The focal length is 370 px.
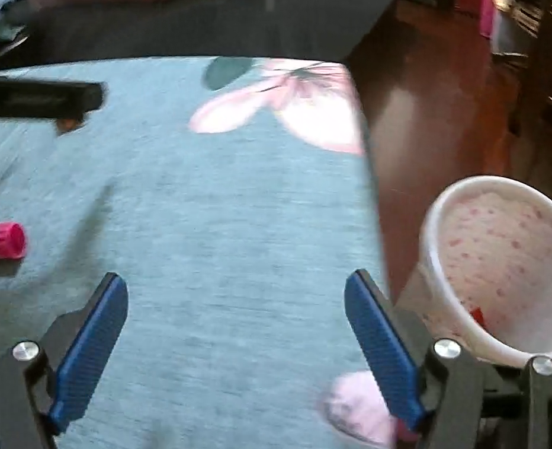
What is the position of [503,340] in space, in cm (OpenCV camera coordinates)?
(33.1, 17.6, 43.5)

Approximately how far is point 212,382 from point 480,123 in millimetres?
1410

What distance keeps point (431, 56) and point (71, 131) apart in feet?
5.841

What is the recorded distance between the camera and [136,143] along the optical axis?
263mm

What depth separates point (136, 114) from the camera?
290mm

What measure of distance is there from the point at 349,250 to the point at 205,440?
0.125 metres

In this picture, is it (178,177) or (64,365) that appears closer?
(64,365)

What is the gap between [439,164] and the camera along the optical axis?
1.061 m

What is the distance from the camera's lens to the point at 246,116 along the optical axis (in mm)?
287

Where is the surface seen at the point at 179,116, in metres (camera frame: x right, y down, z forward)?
(-0.081, -0.090, 0.288)

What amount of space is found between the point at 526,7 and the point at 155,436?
1860mm

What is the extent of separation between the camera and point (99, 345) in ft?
0.285

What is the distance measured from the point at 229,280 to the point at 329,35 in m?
0.945

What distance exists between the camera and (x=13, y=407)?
5.1 centimetres

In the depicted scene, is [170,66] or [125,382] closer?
[125,382]

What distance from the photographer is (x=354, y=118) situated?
11.53 inches

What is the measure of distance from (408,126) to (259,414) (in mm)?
1212

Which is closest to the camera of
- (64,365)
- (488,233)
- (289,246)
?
(64,365)

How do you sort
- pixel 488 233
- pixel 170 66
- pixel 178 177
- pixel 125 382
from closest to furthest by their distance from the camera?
pixel 125 382, pixel 178 177, pixel 170 66, pixel 488 233

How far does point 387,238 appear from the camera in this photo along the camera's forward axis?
87.8 cm

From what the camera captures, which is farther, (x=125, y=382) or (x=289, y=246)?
(x=289, y=246)

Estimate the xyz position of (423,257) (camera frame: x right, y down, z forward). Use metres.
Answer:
(0.132, 0.032, 0.308)

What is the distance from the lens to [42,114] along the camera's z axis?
144 mm
